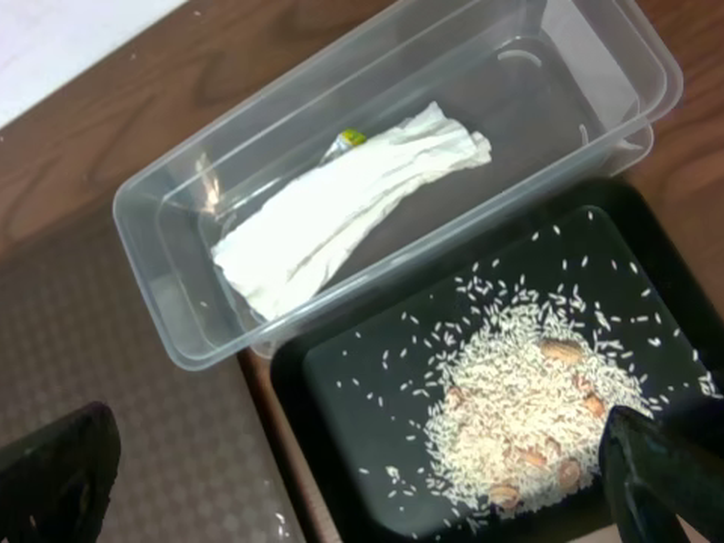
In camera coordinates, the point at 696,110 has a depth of thirteen inches.
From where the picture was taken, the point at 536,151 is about fourteen inches away.
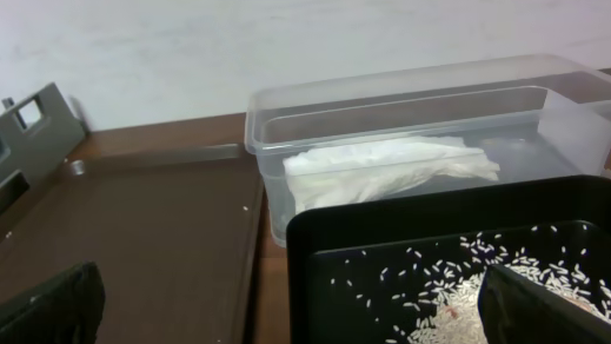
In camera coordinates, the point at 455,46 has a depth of twenty-three inches.
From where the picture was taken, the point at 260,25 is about twenty-two inches away.
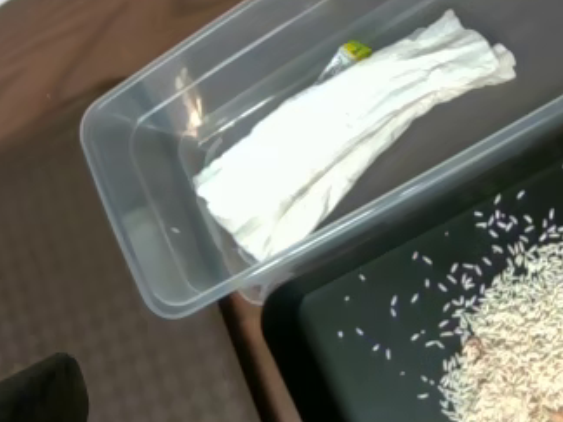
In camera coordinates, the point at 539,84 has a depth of thirteen inches.
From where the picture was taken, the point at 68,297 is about eighteen inches away.
